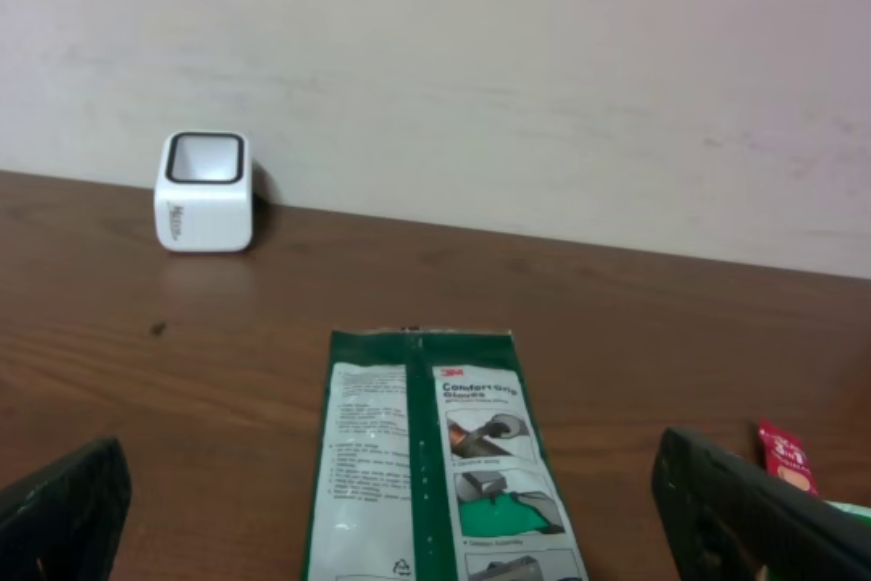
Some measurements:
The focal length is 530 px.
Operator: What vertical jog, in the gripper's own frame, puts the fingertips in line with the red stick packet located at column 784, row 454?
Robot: Down by 163mm
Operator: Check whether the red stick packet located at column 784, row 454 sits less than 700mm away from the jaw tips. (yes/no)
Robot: Yes
